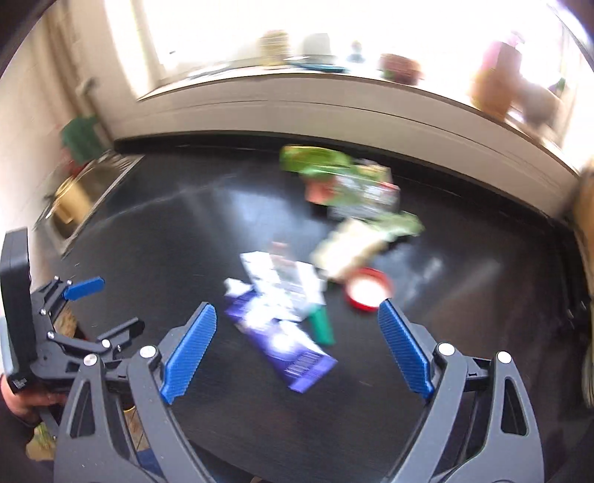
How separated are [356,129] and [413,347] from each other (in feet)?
1.256

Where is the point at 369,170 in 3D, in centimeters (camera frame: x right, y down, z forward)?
(11.0, -11.3, 32.8)

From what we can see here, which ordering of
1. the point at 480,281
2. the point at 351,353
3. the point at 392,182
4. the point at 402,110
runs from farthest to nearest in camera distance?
the point at 392,182
the point at 402,110
the point at 480,281
the point at 351,353

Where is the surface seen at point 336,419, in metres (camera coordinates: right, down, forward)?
(0.040, 0.186, 0.187)

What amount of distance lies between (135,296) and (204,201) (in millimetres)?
207

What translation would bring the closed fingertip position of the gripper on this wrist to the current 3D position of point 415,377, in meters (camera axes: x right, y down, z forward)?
(0.043, 0.014, -0.062)

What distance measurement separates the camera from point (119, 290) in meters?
0.292

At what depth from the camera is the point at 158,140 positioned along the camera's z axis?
54.8cm

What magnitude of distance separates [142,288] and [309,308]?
0.855 ft

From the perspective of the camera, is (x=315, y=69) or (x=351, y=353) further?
(x=315, y=69)

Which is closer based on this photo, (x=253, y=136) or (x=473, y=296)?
(x=473, y=296)

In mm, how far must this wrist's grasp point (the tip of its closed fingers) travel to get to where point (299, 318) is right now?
135

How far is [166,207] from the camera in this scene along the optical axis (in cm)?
39.2

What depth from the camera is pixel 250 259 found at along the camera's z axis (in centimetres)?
29.8

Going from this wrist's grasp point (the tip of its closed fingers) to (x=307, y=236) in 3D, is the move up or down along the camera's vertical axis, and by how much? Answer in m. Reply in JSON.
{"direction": "up", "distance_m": 0.047}

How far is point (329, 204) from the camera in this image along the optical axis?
0.333 meters

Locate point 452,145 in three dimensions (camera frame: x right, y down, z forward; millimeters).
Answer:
(265, -169, 300)

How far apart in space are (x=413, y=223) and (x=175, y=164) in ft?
1.737

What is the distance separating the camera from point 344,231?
27.8 cm

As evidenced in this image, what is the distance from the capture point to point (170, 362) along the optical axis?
0.067 meters

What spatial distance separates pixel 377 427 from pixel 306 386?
0.095m

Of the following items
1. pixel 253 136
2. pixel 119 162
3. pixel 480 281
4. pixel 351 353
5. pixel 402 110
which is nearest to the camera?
pixel 351 353

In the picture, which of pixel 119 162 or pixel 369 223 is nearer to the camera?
pixel 369 223

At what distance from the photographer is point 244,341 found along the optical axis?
0.246 meters

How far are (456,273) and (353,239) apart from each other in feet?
0.547

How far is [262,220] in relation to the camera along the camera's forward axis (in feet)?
1.144

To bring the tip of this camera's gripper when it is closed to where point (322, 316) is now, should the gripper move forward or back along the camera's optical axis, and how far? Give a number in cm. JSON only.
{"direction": "forward", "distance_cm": 11.3}
